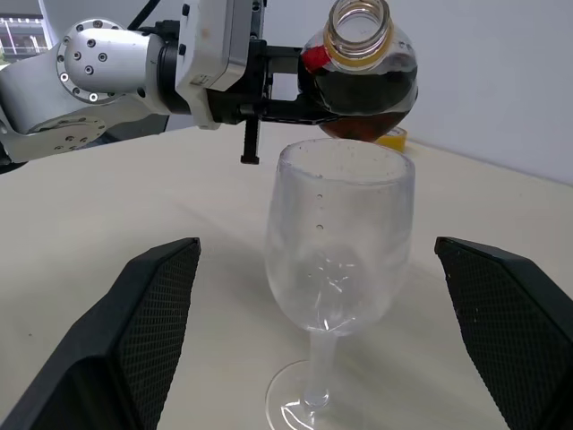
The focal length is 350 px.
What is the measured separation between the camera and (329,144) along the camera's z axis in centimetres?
17.9

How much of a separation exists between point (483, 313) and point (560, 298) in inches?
0.69

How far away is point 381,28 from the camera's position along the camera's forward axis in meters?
0.173

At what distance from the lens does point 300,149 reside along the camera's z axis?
0.177m

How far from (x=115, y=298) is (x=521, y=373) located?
0.259 ft

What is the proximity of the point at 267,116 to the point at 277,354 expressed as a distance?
0.594 ft

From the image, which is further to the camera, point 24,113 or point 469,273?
point 24,113

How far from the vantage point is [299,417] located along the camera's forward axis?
236mm

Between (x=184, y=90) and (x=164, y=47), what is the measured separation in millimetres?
58

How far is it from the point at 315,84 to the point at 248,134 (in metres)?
0.065

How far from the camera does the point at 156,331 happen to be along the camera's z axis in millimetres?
71

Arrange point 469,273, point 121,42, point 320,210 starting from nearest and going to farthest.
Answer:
1. point 469,273
2. point 320,210
3. point 121,42

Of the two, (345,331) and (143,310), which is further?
(345,331)

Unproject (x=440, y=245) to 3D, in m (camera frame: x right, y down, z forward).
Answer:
(0.047, 0.008, 0.103)

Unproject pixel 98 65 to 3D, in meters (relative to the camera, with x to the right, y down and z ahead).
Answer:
(-0.125, -0.103, 0.239)

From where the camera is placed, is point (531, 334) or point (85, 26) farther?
point (85, 26)

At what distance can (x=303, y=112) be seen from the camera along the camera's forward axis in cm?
23.6

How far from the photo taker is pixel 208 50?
180 mm

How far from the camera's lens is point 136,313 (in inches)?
2.51

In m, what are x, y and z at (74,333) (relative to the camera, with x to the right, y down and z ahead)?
(-0.035, 0.020, 0.060)

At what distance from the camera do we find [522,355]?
0.221ft

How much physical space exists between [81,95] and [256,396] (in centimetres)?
24.4

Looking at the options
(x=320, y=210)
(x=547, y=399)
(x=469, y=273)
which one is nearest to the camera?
(x=547, y=399)
